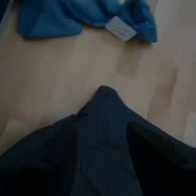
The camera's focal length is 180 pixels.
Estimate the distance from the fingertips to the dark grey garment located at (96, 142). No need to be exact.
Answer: 15 cm.
